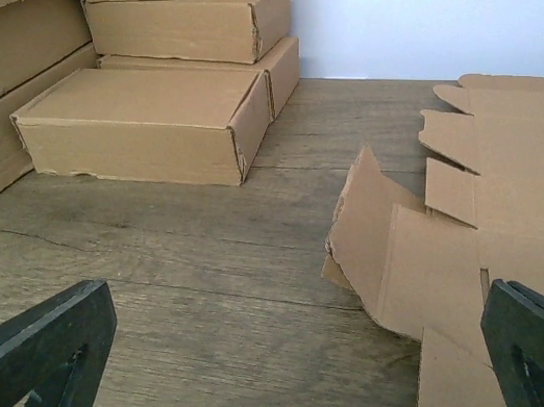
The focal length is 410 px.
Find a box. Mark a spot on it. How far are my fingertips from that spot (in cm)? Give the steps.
Where the fingertips would meet: at (297, 305), depth ≈ 9.5 cm
Box: at (182, 127), depth ≈ 28.8 cm
Ahead = object depth - fingertip depth = 28.8 - 9.5 = 19.3 cm
Right of the fingertips ≈ -7.8 cm
Down from the fingertips ≈ -5.7 cm
Distance = sqrt(ahead^2 + right^2 + down^2) = sqrt(19.3^2 + (-7.8)^2 + (-5.7)^2) = 21.6 cm
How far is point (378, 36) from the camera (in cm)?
46.5
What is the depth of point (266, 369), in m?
0.195
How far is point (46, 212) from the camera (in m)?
0.297
